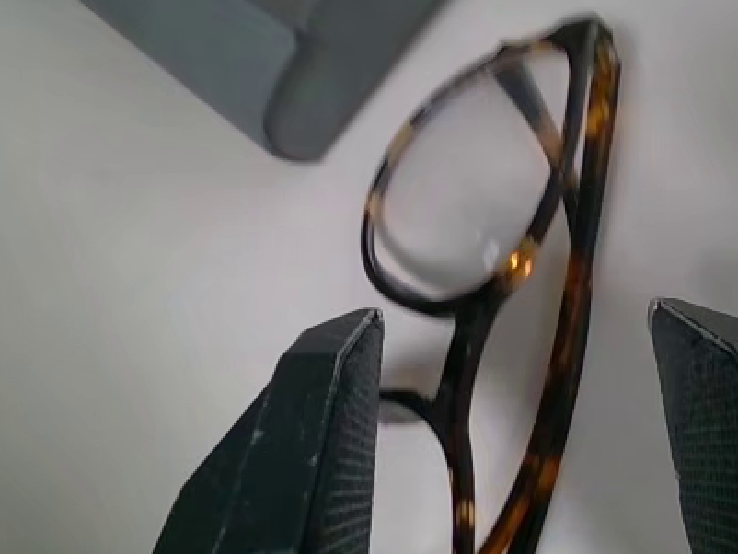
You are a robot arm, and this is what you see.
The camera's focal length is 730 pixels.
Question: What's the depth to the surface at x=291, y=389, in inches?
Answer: approx. 3.0 inches

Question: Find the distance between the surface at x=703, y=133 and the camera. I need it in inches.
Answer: approx. 4.9 inches

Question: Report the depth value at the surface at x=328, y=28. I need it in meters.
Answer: approx. 0.125 meters

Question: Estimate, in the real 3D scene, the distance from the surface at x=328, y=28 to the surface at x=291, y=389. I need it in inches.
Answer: approx. 2.9 inches

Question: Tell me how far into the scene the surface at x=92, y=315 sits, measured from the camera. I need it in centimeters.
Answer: approx. 15.7 centimeters

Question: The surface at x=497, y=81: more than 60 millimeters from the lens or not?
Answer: yes

